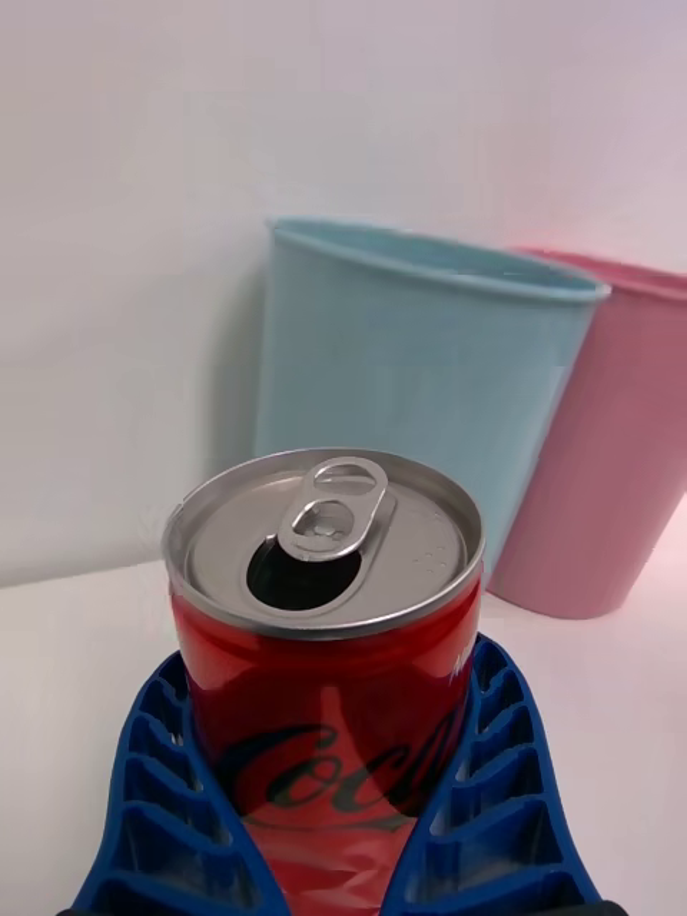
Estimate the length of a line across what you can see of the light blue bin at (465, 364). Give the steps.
Real size ≈ 13.9 cm
Opposite edges: (267, 313), (546, 428)
Apparent size = √((546 - 267)² + (428 - 313)²) = 302 px
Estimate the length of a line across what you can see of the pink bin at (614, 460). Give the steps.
Real size ≈ 26.3 cm
Opposite edges: (575, 617), (629, 266)
Apparent size = √((629 - 575)² + (617 - 266)²) = 355 px
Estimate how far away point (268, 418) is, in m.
0.268
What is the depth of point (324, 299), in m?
0.220
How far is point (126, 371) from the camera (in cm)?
31.0
